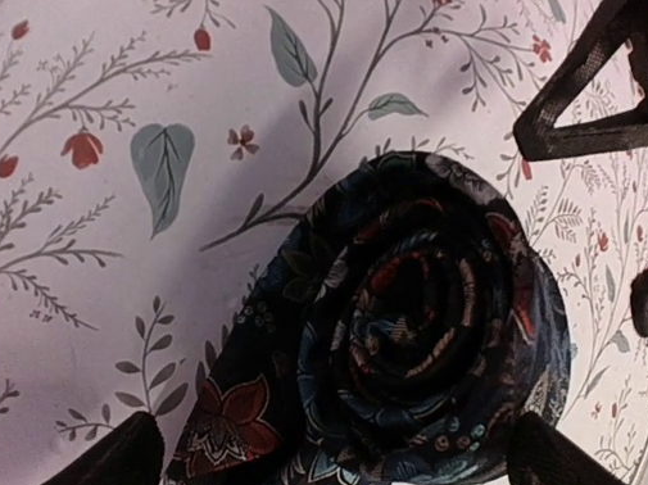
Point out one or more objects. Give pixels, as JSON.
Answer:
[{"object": "tie roll", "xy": [421, 317]}]

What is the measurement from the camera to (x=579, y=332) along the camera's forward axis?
20.3 centimetres

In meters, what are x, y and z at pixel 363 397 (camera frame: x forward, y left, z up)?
(0.100, -0.009, -0.037)

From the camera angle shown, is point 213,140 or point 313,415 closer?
point 313,415

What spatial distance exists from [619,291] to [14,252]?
29.5 cm

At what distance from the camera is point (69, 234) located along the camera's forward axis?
0.361 feet

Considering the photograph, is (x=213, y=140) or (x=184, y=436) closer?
(x=184, y=436)

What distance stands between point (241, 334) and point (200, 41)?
9.3 centimetres

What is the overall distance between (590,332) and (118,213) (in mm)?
233

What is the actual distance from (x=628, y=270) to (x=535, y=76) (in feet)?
0.449

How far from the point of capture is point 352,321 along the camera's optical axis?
11.4 centimetres

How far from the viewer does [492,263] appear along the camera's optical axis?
0.312ft

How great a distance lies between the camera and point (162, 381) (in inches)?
4.67

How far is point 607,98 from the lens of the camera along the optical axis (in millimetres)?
237

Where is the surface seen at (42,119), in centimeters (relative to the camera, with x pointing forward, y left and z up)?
(10.7, 8.3, 3.5)

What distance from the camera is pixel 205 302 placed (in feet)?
0.413

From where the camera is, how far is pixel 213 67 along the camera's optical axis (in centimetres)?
13.0

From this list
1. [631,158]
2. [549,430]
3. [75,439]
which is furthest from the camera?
[631,158]
